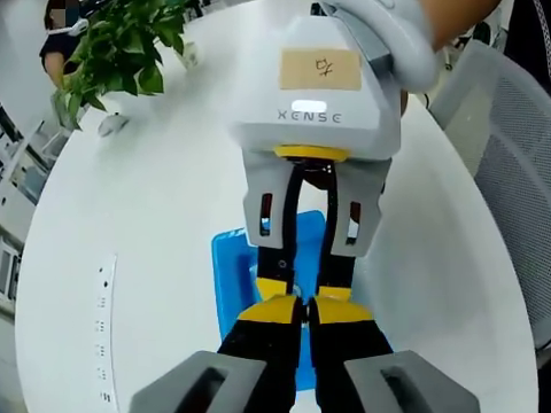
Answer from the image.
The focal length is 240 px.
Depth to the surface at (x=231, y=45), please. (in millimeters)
685 mm
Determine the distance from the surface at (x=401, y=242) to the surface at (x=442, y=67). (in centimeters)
215.4 cm
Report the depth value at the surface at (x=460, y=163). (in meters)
0.275 m
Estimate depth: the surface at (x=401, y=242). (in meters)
0.251 m
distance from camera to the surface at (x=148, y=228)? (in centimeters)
35.6 cm
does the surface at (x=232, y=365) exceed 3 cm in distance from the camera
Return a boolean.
true
